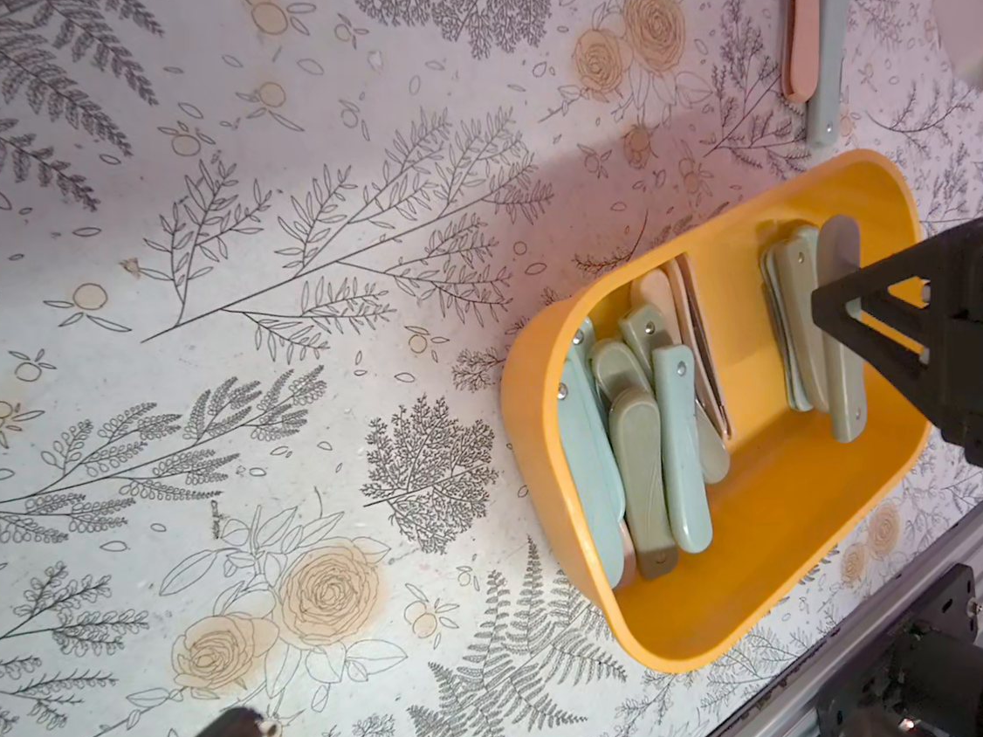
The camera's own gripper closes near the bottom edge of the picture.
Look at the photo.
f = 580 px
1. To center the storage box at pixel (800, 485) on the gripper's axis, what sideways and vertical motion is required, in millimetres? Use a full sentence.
The gripper should go 132 millimetres to the right and 101 millimetres down.
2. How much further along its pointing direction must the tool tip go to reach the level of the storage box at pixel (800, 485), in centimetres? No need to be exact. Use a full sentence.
The storage box at pixel (800, 485) lies ahead of the gripper tips, along the gripper axis, by 21 centimetres.
